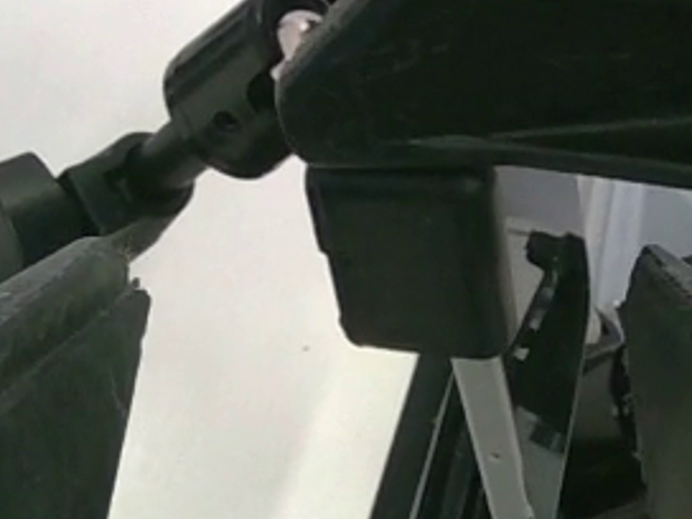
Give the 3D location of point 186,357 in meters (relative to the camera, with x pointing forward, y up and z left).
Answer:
(0.399, -0.033, 0.055)

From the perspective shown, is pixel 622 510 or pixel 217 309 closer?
pixel 217 309

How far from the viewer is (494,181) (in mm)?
140

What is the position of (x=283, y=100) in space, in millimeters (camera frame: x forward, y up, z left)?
(134, 19, 7)

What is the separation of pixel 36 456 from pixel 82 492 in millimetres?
17

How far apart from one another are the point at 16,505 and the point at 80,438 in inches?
0.71

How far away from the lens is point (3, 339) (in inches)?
4.23

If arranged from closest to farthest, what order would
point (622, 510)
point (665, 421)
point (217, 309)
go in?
point (665, 421) → point (217, 309) → point (622, 510)

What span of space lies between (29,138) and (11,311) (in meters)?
0.293

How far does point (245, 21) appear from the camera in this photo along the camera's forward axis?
18.5 centimetres

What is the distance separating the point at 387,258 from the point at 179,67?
0.065 meters

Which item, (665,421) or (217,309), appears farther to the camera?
(217,309)

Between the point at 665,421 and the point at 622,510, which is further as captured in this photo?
the point at 622,510

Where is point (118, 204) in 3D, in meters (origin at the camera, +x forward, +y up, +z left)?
(0.207, 0.011, 0.042)

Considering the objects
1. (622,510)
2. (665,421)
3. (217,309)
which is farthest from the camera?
(622,510)

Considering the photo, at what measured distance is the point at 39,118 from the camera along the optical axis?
40.0 centimetres

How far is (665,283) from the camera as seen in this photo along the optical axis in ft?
0.403

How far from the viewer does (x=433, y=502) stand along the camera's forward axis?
1.457 ft

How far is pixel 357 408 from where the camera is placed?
443 mm

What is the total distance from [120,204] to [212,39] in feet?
0.128

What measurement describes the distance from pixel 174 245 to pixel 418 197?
0.938 ft

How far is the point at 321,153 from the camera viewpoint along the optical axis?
13.7 centimetres

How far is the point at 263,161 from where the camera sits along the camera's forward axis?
19.4 centimetres
